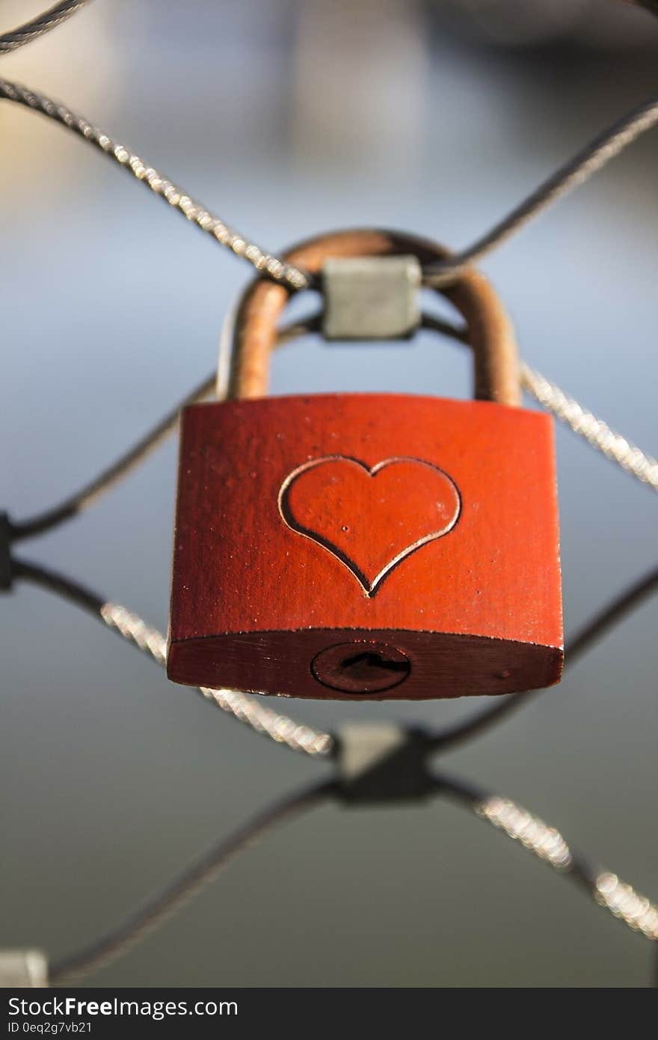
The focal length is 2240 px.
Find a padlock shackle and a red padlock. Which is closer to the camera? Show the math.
Padlock shackle: at (311, 256), depth: about 25.0 cm
Red padlock: at (367, 522), depth: about 22.1 cm
Depths: 22.1 < 25.0
Answer: red padlock
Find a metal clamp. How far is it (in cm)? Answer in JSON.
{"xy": [371, 296], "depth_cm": 24.6}
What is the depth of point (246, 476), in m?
0.23
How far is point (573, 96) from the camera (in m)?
0.35
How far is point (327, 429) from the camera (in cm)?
22.8
